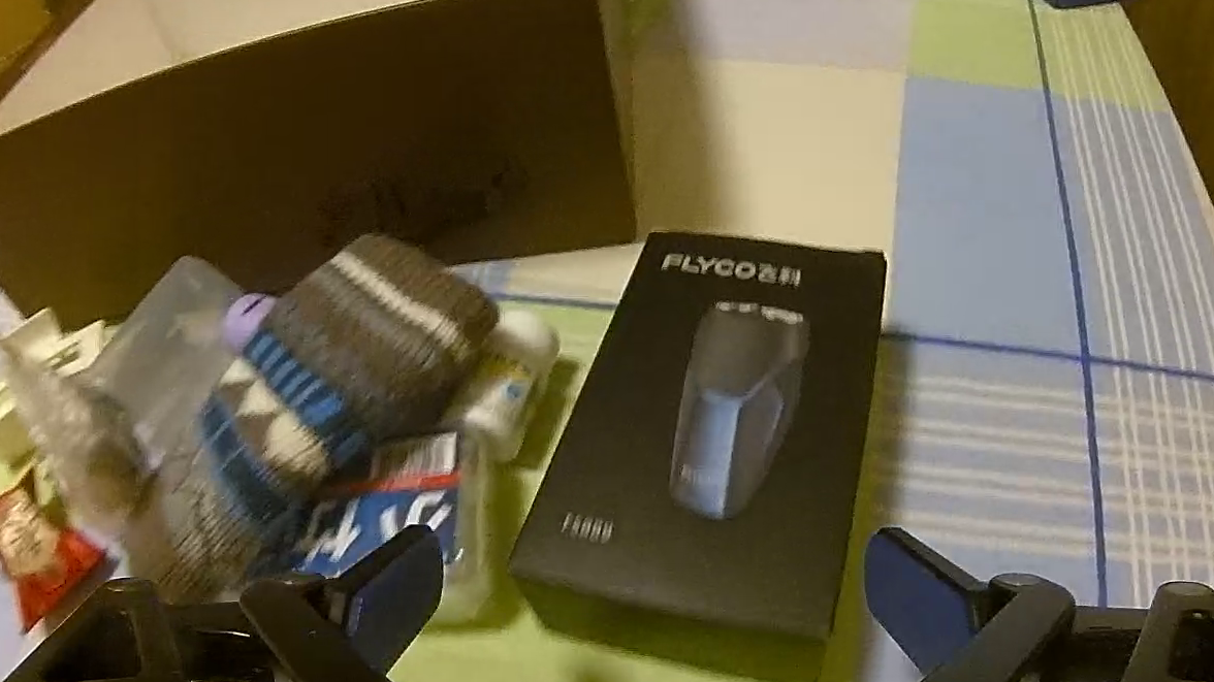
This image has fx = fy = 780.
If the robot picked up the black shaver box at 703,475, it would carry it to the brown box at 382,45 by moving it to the left in the frame.
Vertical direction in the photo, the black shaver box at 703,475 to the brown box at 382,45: up.
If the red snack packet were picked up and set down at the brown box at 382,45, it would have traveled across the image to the right.
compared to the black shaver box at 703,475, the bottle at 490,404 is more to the left in this shot.
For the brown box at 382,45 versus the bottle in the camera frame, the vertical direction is up.
